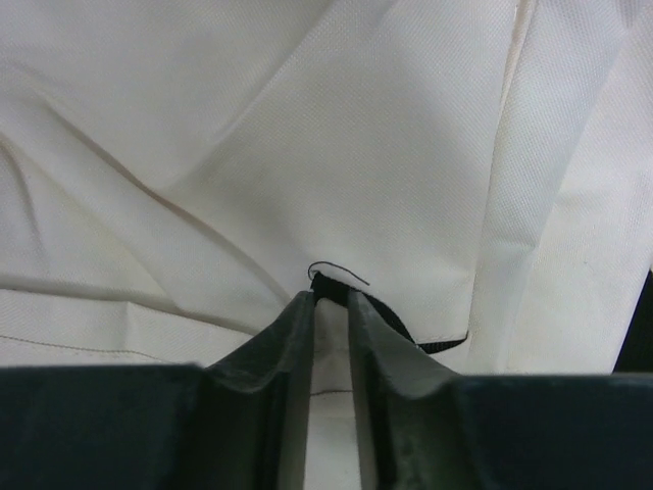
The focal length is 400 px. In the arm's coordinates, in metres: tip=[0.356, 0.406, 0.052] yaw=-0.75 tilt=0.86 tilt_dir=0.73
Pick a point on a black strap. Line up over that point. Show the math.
Black strap: at (328, 288)
Where the gripper would land: (329, 297)
Offset right in the picture ≈ -0.001 m
Offset up in the picture ≈ 0.004 m
Picture right, in the arm's axes = (cos(yaw), sin(yaw)) = (cos(-0.75), sin(-0.75)) = (0.732, -0.682)
Picture up, in the arm's axes = (-sin(yaw), cos(yaw)) = (0.682, 0.732)
Move = offset right · picture right + offset up · picture up = -0.001 · (0.732, -0.682) + 0.004 · (0.682, 0.732) = (0.002, 0.004) m
Goal = tip + move = (0.356, 0.406) + (0.002, 0.004) = (0.358, 0.410) m
Distance to move = √(0.002² + 0.004²) = 0.004 m
Lined up already (within 0.02 m)? 0.004 < 0.02, so yes
